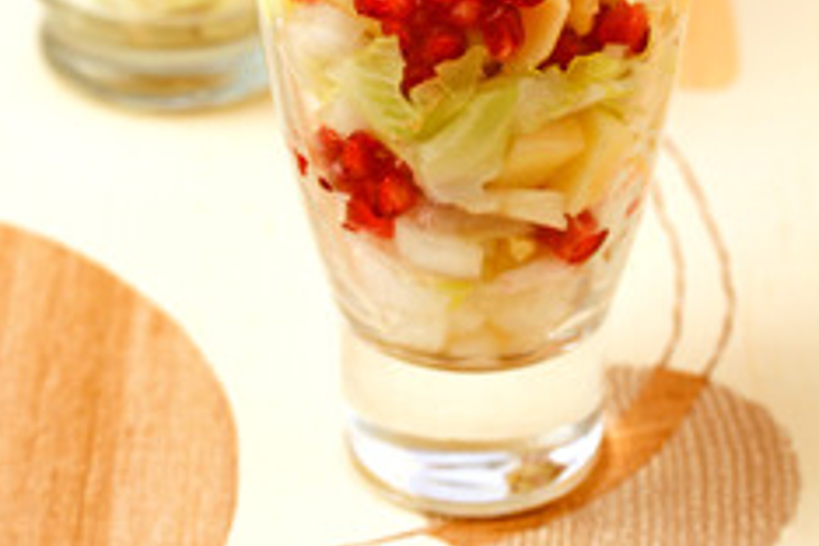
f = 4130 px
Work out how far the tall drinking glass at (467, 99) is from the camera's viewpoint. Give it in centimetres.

The tall drinking glass at (467, 99) sits 64.5 cm from the camera.

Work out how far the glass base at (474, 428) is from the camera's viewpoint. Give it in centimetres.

The glass base at (474, 428) sits 69.3 cm from the camera.

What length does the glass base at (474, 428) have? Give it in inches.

The physical length of the glass base at (474, 428) comes to roughly 1.7 in.

